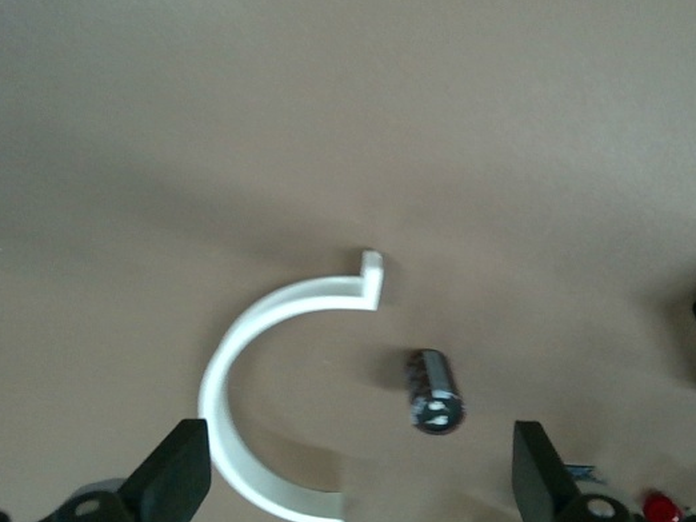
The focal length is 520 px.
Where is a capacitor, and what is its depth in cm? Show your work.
Location: (438, 411)
Endpoints: (430, 350), (440, 433)
Span in pixels = sqrt((440 - 430)**2 + (433 - 350)**2) = 84 px
Physical span ~ 4.9 cm
Distance from the camera = focal length * physical span / span in pixels = 520 * 4.9 / 84 = 30.3 cm
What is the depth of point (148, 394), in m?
0.314
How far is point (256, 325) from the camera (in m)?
0.278
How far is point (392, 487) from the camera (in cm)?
34.7
